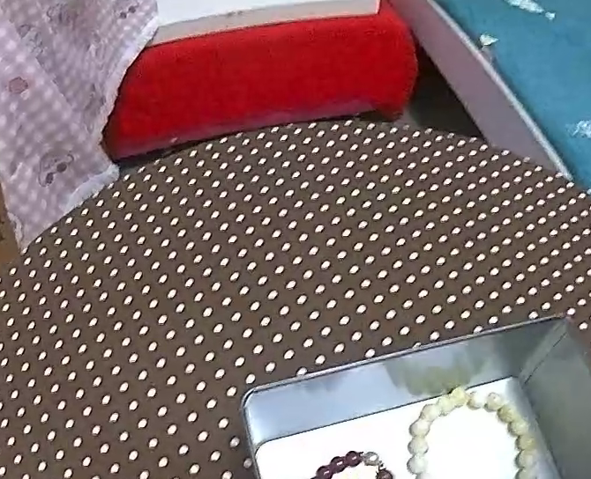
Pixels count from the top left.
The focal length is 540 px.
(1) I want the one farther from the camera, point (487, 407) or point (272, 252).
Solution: Point (272, 252).
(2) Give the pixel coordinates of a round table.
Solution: (173, 316)
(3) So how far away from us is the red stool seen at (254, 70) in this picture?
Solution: 123.0 cm.
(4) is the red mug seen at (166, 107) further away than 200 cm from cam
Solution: Not in this picture.
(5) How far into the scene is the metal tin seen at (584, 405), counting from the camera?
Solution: 20.3 cm.
